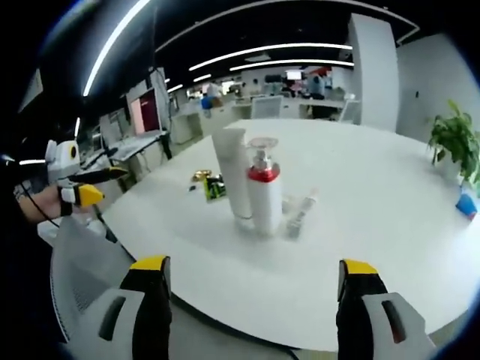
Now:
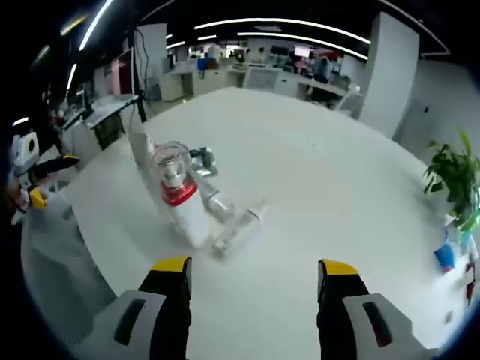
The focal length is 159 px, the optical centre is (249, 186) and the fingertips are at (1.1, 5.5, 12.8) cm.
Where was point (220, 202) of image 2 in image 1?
[281, 197]
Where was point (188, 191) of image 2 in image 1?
[276, 171]
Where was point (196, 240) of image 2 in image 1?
[273, 226]
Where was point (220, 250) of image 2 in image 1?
[296, 228]
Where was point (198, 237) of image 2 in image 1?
[274, 223]
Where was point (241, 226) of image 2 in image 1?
[305, 209]
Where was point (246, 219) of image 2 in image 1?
[308, 203]
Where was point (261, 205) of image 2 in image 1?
[312, 194]
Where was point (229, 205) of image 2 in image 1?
[289, 197]
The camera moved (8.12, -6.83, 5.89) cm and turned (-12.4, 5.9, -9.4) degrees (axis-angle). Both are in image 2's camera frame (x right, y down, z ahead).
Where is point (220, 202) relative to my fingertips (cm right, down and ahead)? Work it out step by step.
Match in image 1: (281, 197)
Lens distortion: small
Without the rotation = (281, 197) rotated by (12.4, -5.9, 9.4) degrees = (265, 166)
Parallax in x = 265 − 220 = 45 px
Pixels from centre = 265 − 249 = 16 px
Depth = (focal length × move right − pixels from centre × move ahead) / parallax = (159 × 8.12 − 16 × 5.89) / 45 = (1291.08 − 94.24) / 45 = 1196.84 / 45 = 26.6 cm
Right of the camera = (x − centre x) × depth / focal length = (220 − 249) × 26.6 / 159 = -4.9 cm
Down from the camera = (y − centre y) × depth / focal length = (202 − 186) × 26.6 / 159 = 2.7 cm
From the fingertips = (right, down, depth) − fingertips = (-4.9, 2.7, 26.6) − (1.1, 5.5, 12.8) = (-6.0, -2.8, 13.8) cm
Would the fingertips close on that exact spot? no
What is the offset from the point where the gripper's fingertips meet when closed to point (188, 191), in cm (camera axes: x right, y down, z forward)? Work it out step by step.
Match in image 1: (276, 171)
Lens distortion: small
Without the rotation = (276, 171) rotated by (12.4, -5.9, 9.4) degrees = (265, 139)
Parallax in x = 265 − 188 = 77 px
Pixels from centre = 265 − 249 = 16 px
Depth = (focal length × move right − pixels from centre × move ahead) / parallax = (159 × 8.12 − 16 × 5.89) / 77 = (1291.08 − 94.24) / 77 = 1196.84 / 77 = 15.5 cm
Right of the camera ≈ -6.3 cm
Down from the camera ≈ 0.5 cm
From the fingertips = (right, down, depth) − fingertips = (-6.3, 0.5, 15.5) − (1.1, 5.5, 12.8) = (-7.4, -5.0, 2.7) cm
Would the fingertips close on that exact spot? no
